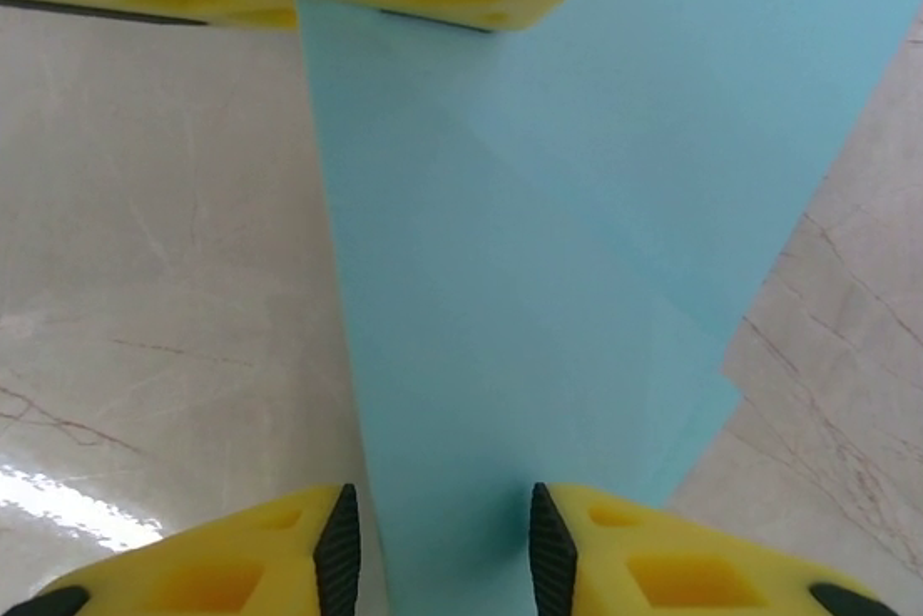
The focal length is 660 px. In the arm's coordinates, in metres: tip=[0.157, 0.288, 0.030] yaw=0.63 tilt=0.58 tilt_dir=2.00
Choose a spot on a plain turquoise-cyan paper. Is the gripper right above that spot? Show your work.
Plain turquoise-cyan paper: at (567, 200)
Spot straight below the gripper: (429, 485)
Error right in the picture ≈ 0.026 m
Error up in the picture ≈ 0.051 m
Picture right, in the arm's axes = (cos(yaw), sin(yaw)) = (cos(0.63), sin(0.63)) = (0.808, 0.589)
Picture up, in the arm's axes = (-sin(yaw), cos(yaw)) = (-0.589, 0.808)
Move = error right × picture right + error up × picture up = 0.026 × (0.808, 0.589) + 0.051 × (-0.589, 0.808) = (-0.009, 0.057) m
New position = tip + move = (0.157, 0.288) + (-0.009, 0.057) = (0.148, 0.345) m
Distance to move = √((-0.009)² + 0.057²) = 0.058 m
Lined up (within 0.02 m)? 0.058 ≥ 0.02, so no
